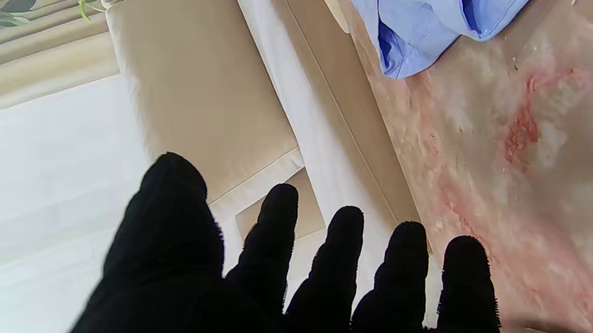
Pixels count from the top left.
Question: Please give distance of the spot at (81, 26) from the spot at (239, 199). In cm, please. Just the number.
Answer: 41.5

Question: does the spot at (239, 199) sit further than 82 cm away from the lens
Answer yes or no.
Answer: no

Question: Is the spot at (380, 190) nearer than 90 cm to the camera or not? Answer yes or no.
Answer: yes

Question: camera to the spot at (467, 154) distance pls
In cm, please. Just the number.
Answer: 23.5

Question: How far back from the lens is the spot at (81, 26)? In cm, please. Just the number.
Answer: 48.1

